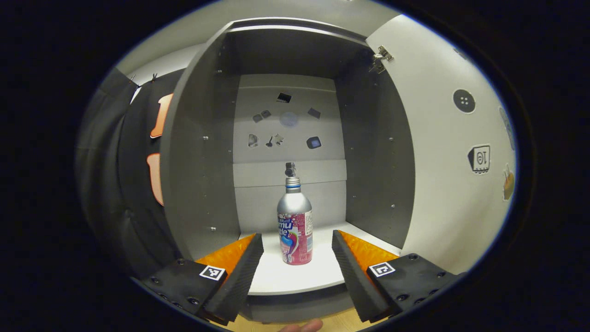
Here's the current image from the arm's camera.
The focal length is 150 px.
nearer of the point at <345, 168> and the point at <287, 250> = point at <287, 250>
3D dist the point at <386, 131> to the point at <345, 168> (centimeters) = 22
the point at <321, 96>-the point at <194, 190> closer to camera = point at <194, 190>
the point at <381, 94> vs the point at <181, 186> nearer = point at <181, 186>
